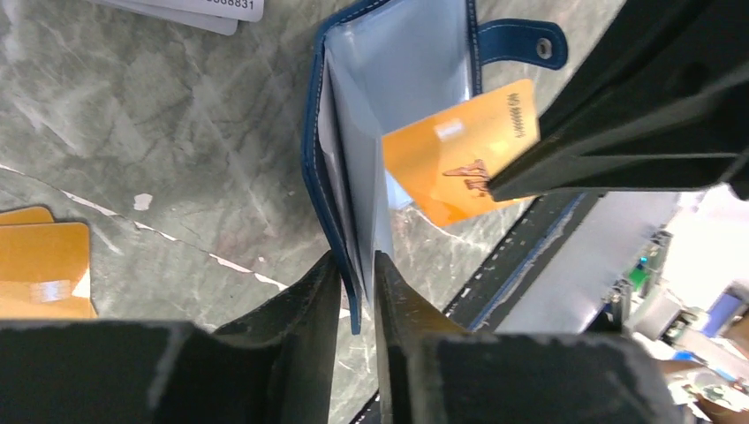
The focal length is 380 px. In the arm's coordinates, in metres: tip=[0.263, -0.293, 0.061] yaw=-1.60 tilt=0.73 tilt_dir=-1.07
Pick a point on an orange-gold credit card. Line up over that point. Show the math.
Orange-gold credit card: pixel (453, 149)
Spot straight below the gripper: (357, 259)
Error right in the image ≈ 0.035 m
Error up in the image ≈ 0.041 m
Image right, in the arm's axes = (cos(yaw), sin(yaw)) = (cos(-1.60), sin(-1.60)) = (-0.029, -1.000)
Image up, in the arm's axes = (-sin(yaw), cos(yaw)) = (1.000, -0.029)
Move = error right · image right + error up · image up = 0.035 · (-0.029, -1.000) + 0.041 · (1.000, -0.029) = (0.040, -0.036) m
Target = tip + move = (0.263, -0.293) + (0.040, -0.036) = (0.303, -0.329) m
Length of the move = √(0.040² + (-0.036)²) = 0.054 m
Lined up already (within 0.02 m)? 0.054 ≥ 0.02, so no
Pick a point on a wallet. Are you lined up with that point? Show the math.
Wallet: pixel (404, 50)
Spot straight below the gripper: (357, 259)
Error right in the image ≈ 0.054 m
Error up in the image ≈ 0.067 m
Image right, in the arm's axes = (cos(yaw), sin(yaw)) = (cos(-1.60), sin(-1.60)) = (-0.029, -1.000)
Image up, in the arm's axes = (-sin(yaw), cos(yaw)) = (1.000, -0.029)
Move = error right · image right + error up · image up = 0.054 · (-0.029, -1.000) + 0.067 · (1.000, -0.029) = (0.065, -0.056) m
Target = tip + move = (0.263, -0.293) + (0.065, -0.056) = (0.328, -0.349) m
Length of the move = √(0.065² + (-0.056)²) = 0.086 m
Lined up (within 0.02 m)? 0.086 ≥ 0.02, so no
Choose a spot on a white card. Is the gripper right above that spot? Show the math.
White card: pixel (222, 26)
Spot straight below the gripper: (357, 259)
Error right in the image ≈ -0.023 m
Error up in the image ≈ 0.080 m
Image right, in the arm's axes = (cos(yaw), sin(yaw)) = (cos(-1.60), sin(-1.60)) = (-0.029, -1.000)
Image up, in the arm's axes = (-sin(yaw), cos(yaw)) = (1.000, -0.029)
Move = error right · image right + error up · image up = -0.023 · (-0.029, -1.000) + 0.080 · (1.000, -0.029) = (0.081, 0.021) m
Target = tip + move = (0.263, -0.293) + (0.081, 0.021) = (0.344, -0.272) m
Length of the move = √(0.081² + 0.021²) = 0.084 m
Lined up (within 0.02 m)? 0.084 ≥ 0.02, so no
